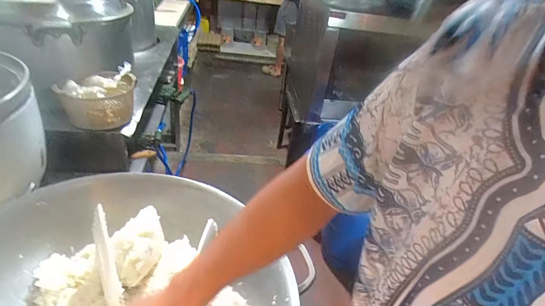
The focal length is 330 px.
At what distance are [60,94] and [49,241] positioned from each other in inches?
15.78

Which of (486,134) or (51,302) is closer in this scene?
(486,134)

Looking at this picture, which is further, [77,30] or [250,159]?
[250,159]

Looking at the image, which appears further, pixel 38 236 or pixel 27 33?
pixel 27 33

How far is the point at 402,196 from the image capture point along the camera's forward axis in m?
0.279

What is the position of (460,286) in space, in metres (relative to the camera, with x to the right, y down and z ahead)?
(0.126, 0.090, 0.222)

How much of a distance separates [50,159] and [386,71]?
1335 mm

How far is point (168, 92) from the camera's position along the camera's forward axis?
168.4 cm

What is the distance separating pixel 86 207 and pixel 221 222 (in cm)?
29.1

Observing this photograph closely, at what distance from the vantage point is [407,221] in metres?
0.276

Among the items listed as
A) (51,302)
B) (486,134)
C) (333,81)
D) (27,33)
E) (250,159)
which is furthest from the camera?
(250,159)

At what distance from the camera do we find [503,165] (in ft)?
0.684

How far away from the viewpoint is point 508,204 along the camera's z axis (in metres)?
0.202

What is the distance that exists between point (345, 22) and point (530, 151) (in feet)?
4.074

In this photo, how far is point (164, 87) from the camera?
1.725m

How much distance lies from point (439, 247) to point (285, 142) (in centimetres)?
256.2

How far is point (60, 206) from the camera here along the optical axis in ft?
2.230

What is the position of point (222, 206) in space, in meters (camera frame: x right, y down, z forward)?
(-0.120, 0.126, 0.792)

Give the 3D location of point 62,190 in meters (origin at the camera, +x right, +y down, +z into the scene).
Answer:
(-0.430, 0.078, 0.682)

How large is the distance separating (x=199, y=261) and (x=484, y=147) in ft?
1.041

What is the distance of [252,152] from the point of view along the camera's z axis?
7.630 feet

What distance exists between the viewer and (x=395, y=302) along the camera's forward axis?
10.99 inches

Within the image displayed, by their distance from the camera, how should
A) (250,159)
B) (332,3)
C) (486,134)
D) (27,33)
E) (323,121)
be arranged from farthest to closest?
(250,159) → (323,121) → (332,3) → (27,33) → (486,134)
